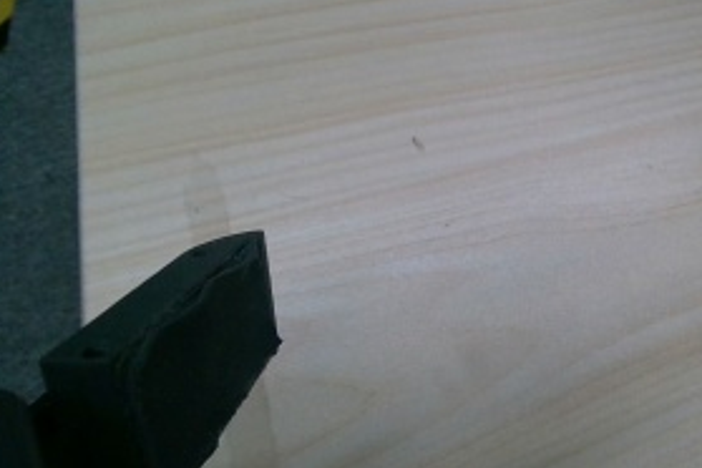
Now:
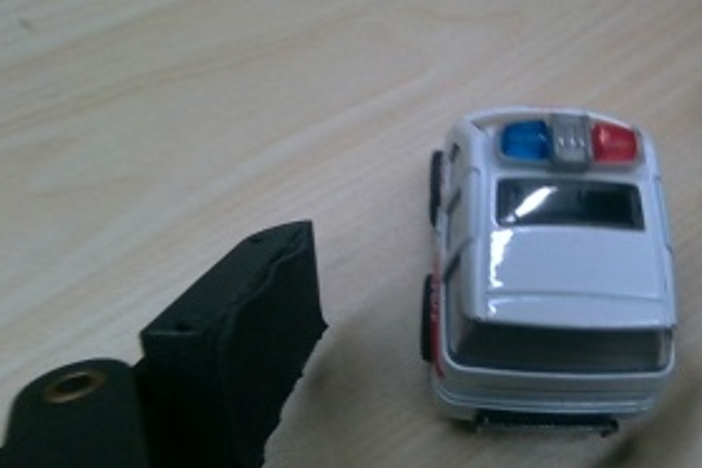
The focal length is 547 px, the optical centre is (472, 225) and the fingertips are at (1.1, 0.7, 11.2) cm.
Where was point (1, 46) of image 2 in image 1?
[396, 160]
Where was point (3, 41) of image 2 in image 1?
[398, 155]
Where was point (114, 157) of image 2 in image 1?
[506, 303]
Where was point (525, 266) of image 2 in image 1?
out of view
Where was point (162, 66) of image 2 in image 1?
[538, 215]
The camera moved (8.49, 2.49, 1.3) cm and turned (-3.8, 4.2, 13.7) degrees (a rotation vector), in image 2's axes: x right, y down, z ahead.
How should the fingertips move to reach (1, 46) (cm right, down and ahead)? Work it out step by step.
Same point in image 1: (396, 160)
Lens distortion: small
With the camera's turn undone = (396, 160) rotated by (3.8, -4.2, -13.7) degrees = (336, 147)
Shift in x = 336 - 1 = 335 px
Pixels from centre = 336 - 472 = -136 px
Depth = (focal length * move right - pixels from centre * move ahead) / shift = (547 * 8.49 - (-136) * 1.3) / 335 = (4644.03 - (-176.8)) / 335 = 4820.83 / 335 = 14.4 cm
Right of the camera ~ -12.6 cm
Down from the camera ~ -4.8 cm
Offset = (right, down, depth) - fingertips = (-12.6, -4.8, 14.4) - (1.1, 0.7, 11.2) = (-13.7, -5.5, 3.2) cm
Between the fingers? no
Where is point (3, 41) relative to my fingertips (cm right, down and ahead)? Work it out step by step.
Same point in image 1: (398, 155)
Lens distortion: small
With the camera's turn undone = (398, 155) rotated by (3.8, -4.2, -13.7) degrees = (337, 142)
Shift in x = 337 - 3 = 334 px
Pixels from centre = 337 - 472 = -135 px
Depth = (focal length * move right - pixels from centre * move ahead) / shift = (547 * 8.49 - (-135) * 1.3) / 334 = (4644.03 - (-175.5)) / 334 = 4819.53 / 334 = 14.4 cm
Right of the camera ~ -12.5 cm
Down from the camera ~ -4.9 cm
Offset = (right, down, depth) - fingertips = (-12.5, -4.9, 14.4) - (1.1, 0.7, 11.2) = (-13.6, -5.6, 3.2) cm
Between the fingers? no
